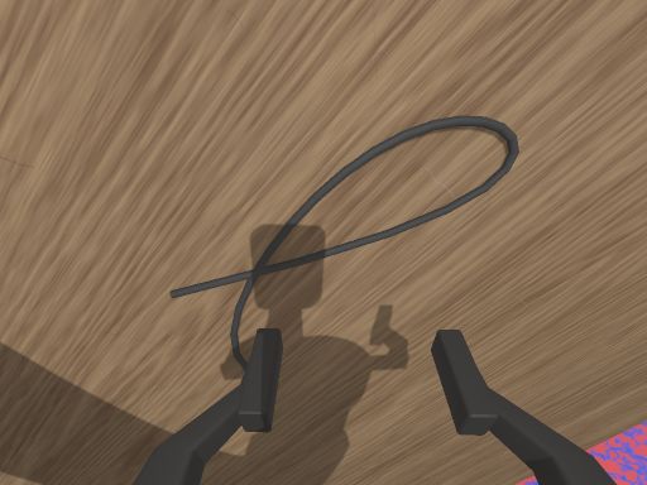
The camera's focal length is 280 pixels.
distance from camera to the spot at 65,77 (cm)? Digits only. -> 9.0
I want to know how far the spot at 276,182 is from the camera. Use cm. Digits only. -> 11.8
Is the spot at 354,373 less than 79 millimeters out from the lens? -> nope
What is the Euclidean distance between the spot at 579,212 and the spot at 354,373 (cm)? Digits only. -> 16.3
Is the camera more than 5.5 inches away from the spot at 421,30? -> nope
